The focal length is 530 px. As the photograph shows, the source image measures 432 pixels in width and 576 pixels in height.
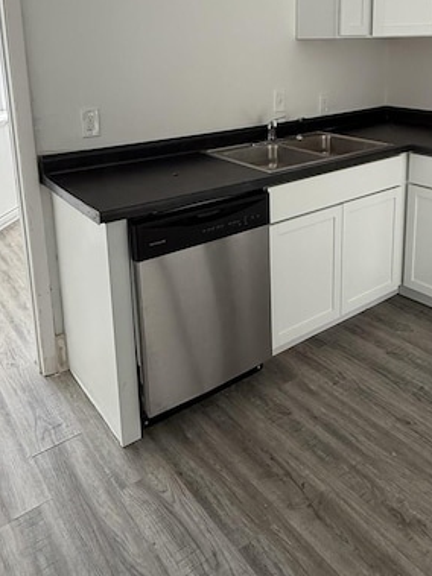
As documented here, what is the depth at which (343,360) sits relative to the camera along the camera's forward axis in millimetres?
2697

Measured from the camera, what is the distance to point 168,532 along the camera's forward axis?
195cm

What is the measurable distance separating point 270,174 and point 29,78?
109 cm

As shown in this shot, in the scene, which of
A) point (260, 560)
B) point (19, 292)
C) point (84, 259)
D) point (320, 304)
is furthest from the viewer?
point (19, 292)

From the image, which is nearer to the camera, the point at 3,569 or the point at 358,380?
the point at 3,569

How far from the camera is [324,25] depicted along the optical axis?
2649 mm

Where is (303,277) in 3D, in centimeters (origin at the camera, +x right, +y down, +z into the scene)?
(42, -8, 260)

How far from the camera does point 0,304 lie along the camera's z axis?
11.1 ft

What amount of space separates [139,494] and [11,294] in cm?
185

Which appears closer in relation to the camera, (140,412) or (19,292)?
(140,412)

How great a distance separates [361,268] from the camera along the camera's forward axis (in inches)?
113

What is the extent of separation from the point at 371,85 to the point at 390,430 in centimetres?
219

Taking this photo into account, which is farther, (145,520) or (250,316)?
(250,316)

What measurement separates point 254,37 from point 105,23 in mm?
875

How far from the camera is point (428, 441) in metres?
2.22

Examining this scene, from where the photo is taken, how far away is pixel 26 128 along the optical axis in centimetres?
221

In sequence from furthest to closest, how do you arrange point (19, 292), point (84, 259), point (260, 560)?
point (19, 292) > point (84, 259) > point (260, 560)

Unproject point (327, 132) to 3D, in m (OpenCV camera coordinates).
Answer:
(0.68, -0.95, 3.10)

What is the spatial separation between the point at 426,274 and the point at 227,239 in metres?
1.39

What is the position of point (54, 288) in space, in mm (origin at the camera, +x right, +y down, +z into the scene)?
(-741, -34, 2573)

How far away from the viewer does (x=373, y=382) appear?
100 inches

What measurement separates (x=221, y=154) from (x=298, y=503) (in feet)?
5.22

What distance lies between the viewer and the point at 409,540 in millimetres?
1867
